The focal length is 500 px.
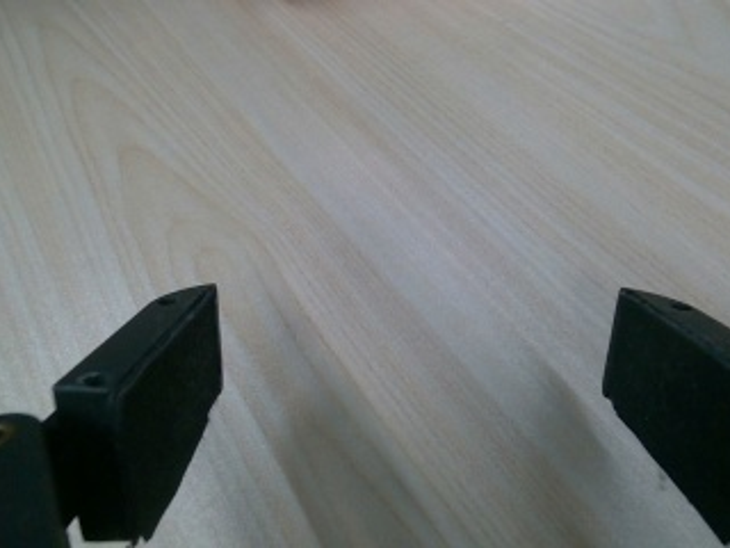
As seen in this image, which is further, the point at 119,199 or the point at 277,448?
the point at 119,199

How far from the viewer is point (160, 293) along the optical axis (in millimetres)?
135

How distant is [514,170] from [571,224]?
0.023 metres

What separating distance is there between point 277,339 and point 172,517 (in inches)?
1.81

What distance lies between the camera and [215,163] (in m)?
0.154

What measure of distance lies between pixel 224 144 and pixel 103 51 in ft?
0.235

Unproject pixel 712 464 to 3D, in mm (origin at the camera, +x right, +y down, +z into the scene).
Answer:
(46, 25, 66)

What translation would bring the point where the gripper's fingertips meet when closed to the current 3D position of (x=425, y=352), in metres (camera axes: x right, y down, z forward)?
(0.006, 0.013, 0.009)

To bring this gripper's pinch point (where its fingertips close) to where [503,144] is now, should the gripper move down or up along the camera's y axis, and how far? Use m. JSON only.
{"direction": "up", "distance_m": 0.045}

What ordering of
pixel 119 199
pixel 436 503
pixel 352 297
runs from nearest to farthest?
1. pixel 436 503
2. pixel 352 297
3. pixel 119 199

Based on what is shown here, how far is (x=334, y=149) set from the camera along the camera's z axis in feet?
0.500

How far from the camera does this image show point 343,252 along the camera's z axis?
136 mm

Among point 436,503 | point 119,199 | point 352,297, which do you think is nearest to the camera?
point 436,503

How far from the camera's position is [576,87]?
155mm

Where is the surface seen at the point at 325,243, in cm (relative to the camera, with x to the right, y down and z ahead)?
(-1.1, -0.9, 13.8)

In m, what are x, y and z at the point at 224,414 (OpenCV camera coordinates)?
(-0.034, 0.034, 0.119)

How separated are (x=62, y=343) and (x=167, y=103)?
0.085m

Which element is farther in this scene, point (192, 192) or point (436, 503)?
point (192, 192)

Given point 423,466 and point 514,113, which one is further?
point 514,113

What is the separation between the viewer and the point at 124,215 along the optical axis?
14.8 cm

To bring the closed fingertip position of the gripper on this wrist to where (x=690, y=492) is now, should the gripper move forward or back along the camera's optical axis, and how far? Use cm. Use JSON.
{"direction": "back", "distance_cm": 4.3}

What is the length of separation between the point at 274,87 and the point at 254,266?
6.7cm

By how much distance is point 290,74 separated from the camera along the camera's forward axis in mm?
169

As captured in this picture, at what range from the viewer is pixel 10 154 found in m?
0.164

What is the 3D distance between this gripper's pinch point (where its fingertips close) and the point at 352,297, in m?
0.021

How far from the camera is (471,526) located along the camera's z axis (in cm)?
10.4

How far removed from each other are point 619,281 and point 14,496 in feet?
0.417
